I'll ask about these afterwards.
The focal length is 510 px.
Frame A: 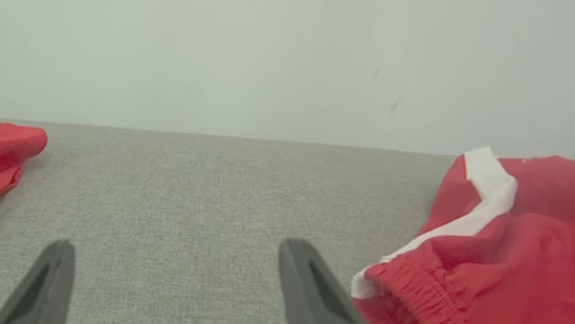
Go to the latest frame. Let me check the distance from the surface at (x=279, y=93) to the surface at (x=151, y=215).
14.7 inches.
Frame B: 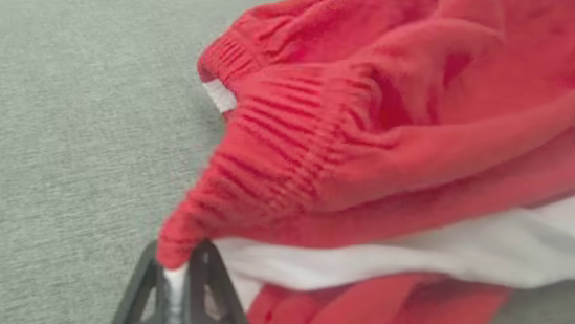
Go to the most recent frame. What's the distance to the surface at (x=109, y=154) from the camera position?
8.2 inches.
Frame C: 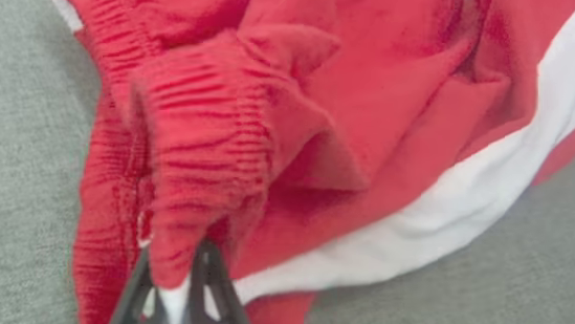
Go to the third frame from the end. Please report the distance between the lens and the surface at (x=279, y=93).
26.5 inches.
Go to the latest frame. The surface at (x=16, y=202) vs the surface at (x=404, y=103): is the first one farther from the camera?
No.
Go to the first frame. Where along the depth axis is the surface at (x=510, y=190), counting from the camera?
12.5 inches.
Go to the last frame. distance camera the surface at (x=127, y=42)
6.6 inches.
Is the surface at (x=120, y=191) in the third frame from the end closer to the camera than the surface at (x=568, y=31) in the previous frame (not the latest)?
No.
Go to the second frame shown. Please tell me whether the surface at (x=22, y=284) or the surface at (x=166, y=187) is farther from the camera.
The surface at (x=166, y=187).
